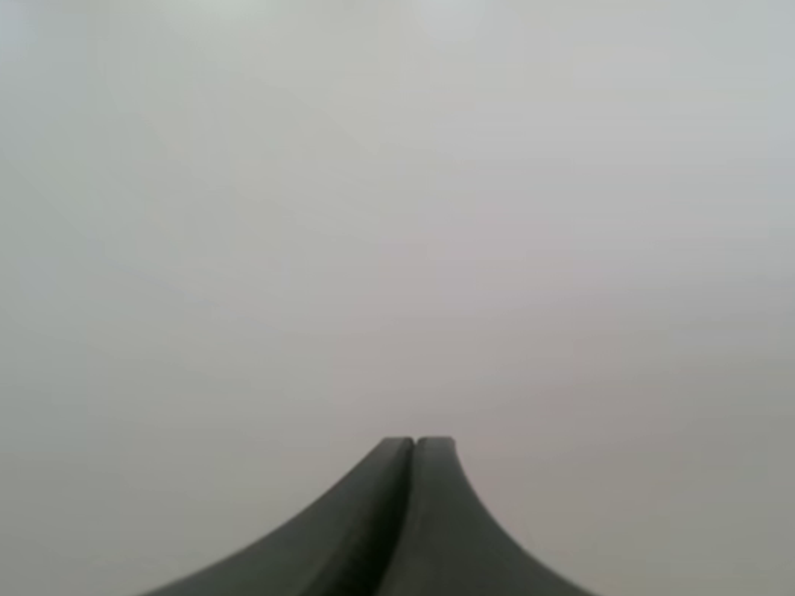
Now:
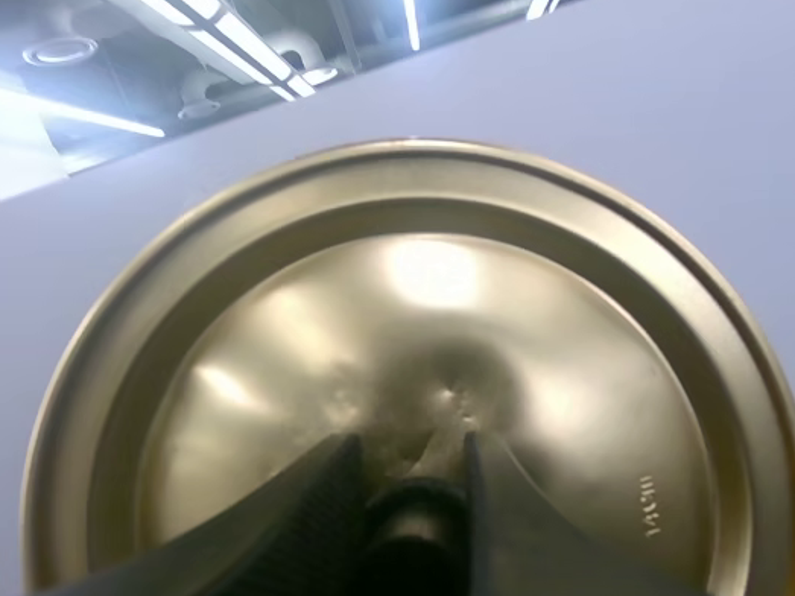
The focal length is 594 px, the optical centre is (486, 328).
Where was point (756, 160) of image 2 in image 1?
[696, 106]
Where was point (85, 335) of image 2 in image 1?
out of view
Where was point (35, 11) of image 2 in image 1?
out of view
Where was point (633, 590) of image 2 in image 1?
on the gripper
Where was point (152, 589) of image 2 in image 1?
on the gripper
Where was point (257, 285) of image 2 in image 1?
out of view
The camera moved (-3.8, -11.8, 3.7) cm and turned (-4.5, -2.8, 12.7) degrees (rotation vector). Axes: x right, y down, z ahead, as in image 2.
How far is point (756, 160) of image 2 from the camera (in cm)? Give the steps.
Same point in image 1: (696, 106)
Lens distortion: small
With the camera's turn undone = (696, 106) rotated by (4.5, 2.8, -12.7) degrees = (675, 0)
Shift in y = 0 - 160 = -160 px
Pixels from centre = 0 - 328 = -328 px
Depth = (focal length × move down - pixels from centre × move ahead) / shift = (594 × (-11.8) - (-328) × 3.7) / (-160) = (-7009.2 - (-1213.6)) / (-160) = -5795.6 / (-160) = 36.2 cm
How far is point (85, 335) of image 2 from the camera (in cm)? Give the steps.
Same point in image 1: out of view, so can't triangulate
Estimated depth ≈ 13.1 cm
